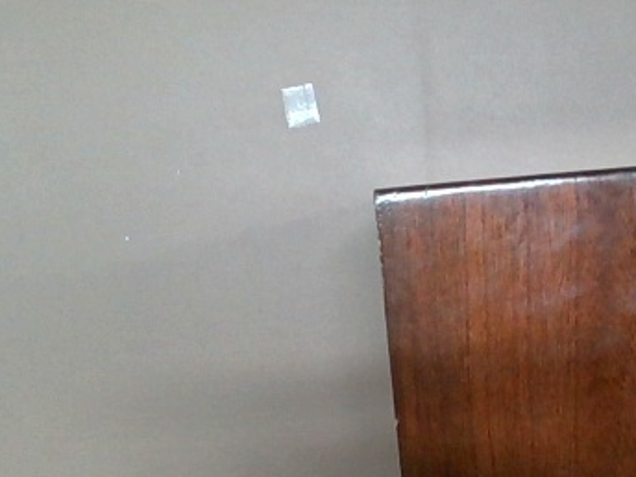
Of the two, the point at [396, 357] and the point at [89, 257], which is closest to the camera?
[1] the point at [396, 357]
[2] the point at [89, 257]
1
If I'm looking through this camera, how far away is the point at [76, 104]?
[1] 10.3 inches
[2] 7.0 inches
[3] 15.2 inches
[4] 22.4 inches
4
For my depth test, please say which of the point at [330, 139] and the point at [622, 313] is the farther object.
[1] the point at [622, 313]
[2] the point at [330, 139]
2
